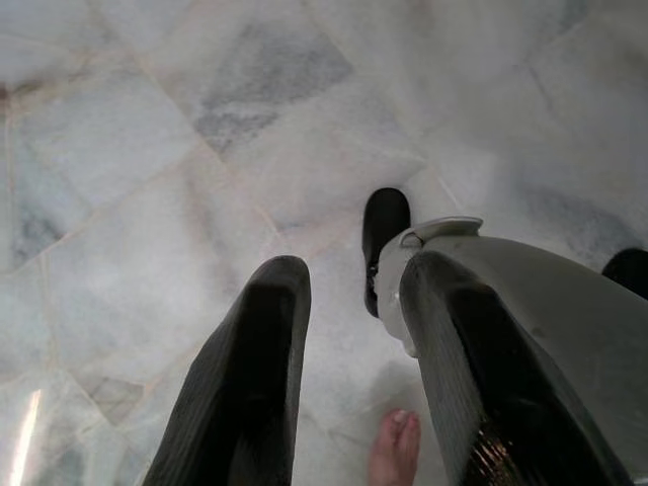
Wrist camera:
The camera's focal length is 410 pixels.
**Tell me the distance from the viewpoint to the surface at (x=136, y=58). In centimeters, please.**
Around 67.0 centimeters

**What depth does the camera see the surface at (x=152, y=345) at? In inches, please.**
Around 28.3 inches

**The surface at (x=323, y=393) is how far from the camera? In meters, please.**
Around 0.692 meters

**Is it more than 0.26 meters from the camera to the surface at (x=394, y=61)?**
Yes

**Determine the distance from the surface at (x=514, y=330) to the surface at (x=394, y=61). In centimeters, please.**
Around 63.3 centimeters

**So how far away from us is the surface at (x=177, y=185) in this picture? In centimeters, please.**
Around 68.5 centimeters

